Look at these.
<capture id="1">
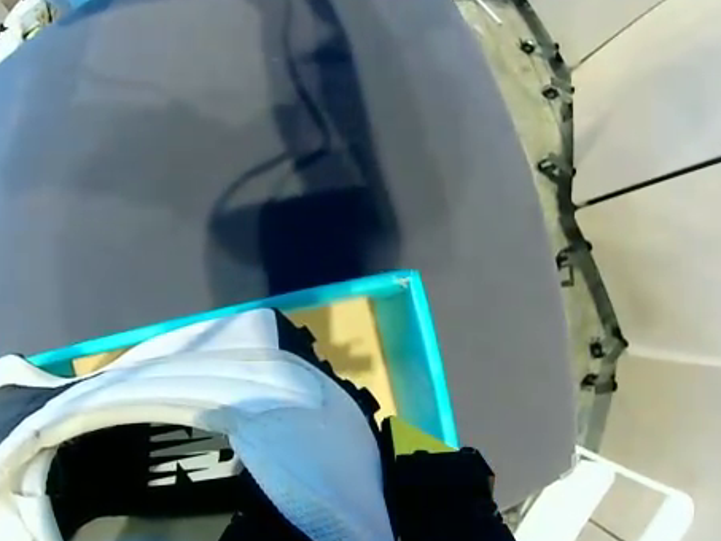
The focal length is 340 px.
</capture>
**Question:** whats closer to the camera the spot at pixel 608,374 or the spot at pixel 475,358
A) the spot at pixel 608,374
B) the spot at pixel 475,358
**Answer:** B

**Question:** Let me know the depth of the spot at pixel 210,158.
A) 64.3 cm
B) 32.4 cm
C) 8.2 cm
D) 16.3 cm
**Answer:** B

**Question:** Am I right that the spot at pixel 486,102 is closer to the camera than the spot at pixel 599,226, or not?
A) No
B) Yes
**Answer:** B

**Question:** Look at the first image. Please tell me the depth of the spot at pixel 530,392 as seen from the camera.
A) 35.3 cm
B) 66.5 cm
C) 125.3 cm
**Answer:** A

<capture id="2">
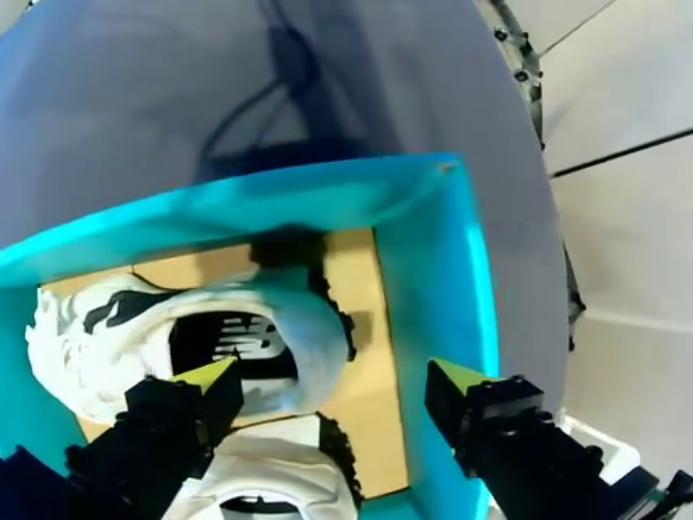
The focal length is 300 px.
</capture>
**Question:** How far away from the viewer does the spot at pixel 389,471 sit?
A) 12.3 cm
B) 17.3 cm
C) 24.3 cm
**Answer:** C

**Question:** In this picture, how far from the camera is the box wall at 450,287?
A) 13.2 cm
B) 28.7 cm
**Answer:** A

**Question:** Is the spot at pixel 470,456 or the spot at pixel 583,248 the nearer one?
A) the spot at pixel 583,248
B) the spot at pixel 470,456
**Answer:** B

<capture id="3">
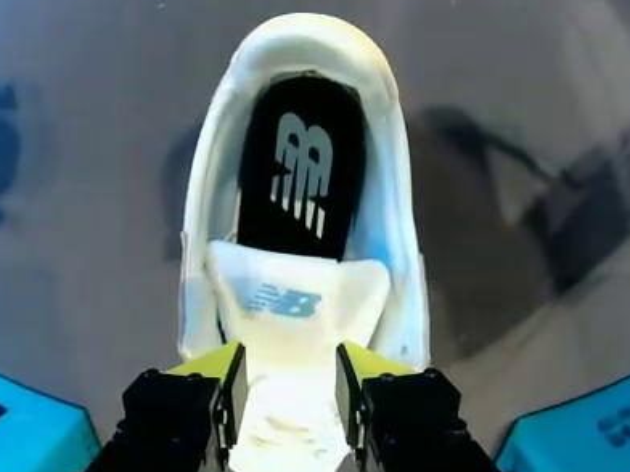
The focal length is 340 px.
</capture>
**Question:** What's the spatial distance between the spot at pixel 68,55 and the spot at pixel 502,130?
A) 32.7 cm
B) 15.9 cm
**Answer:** A

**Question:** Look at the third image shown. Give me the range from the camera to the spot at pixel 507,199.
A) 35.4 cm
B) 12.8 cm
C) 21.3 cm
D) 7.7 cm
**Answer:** C

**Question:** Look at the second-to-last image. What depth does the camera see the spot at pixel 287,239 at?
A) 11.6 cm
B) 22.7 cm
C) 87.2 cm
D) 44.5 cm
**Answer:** B

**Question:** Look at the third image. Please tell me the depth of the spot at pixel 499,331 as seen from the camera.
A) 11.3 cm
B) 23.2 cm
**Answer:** B

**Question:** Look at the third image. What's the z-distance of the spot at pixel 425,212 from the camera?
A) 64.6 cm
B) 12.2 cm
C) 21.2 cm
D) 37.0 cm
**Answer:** C

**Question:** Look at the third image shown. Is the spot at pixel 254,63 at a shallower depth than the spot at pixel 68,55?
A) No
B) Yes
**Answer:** B

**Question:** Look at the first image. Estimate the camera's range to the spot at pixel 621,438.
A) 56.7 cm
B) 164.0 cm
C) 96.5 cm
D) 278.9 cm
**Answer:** C

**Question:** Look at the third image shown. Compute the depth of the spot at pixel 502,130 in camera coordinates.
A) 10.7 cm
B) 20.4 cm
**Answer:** B

